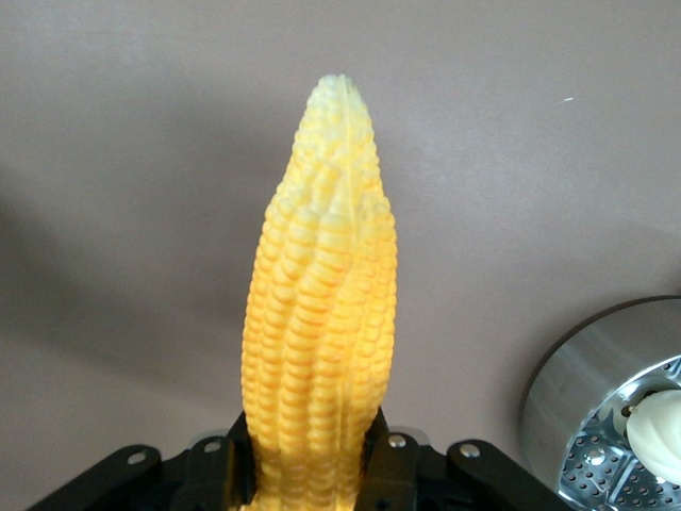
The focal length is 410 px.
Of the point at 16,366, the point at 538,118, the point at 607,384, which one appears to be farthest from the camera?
the point at 16,366

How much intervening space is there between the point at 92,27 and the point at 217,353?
0.286 meters

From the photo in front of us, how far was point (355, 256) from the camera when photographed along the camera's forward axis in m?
0.100

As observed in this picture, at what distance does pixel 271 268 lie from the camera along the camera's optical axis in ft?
0.344

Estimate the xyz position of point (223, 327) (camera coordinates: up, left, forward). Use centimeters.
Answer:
(-6.3, 10.8, 37.2)

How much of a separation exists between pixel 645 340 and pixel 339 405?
28.6 centimetres

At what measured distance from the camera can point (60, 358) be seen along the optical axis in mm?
393

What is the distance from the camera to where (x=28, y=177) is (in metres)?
0.350

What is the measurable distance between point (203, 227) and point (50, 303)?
171mm

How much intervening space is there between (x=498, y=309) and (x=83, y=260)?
14.44 inches

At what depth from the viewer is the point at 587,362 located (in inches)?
12.26

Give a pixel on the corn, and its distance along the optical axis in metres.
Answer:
(325, 310), 0.102 metres

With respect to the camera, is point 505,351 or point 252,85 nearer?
point 252,85

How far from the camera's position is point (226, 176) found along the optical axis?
0.337 m

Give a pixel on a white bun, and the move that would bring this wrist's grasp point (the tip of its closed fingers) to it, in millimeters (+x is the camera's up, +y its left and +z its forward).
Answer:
[653,422], offset (-77, -268, 174)

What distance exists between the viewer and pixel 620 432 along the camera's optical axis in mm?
367

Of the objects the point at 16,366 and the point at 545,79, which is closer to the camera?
the point at 545,79

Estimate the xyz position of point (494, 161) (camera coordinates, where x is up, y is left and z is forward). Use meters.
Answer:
(0.074, -0.117, 0.318)

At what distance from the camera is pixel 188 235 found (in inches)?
13.87
